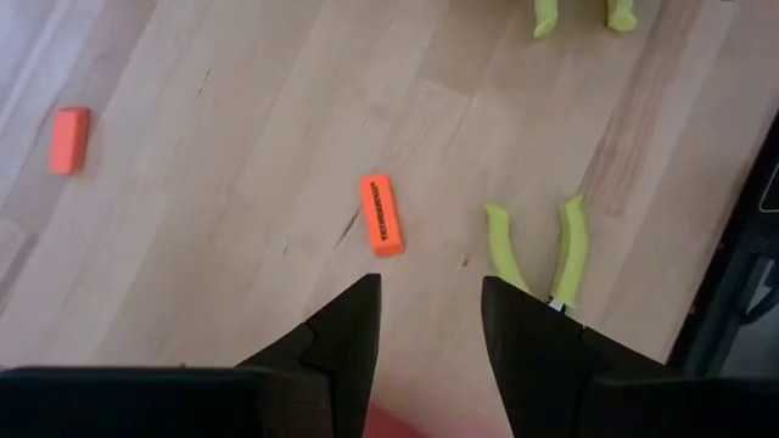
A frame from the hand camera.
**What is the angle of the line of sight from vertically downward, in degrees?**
approximately 10 degrees

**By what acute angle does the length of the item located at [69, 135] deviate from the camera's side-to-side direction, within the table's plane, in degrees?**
approximately 86 degrees

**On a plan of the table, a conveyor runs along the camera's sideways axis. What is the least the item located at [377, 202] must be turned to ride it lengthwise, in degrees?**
approximately 78 degrees

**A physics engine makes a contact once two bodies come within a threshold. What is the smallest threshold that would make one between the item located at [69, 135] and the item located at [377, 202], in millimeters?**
approximately 243 mm

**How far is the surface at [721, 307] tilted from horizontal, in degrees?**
approximately 3 degrees

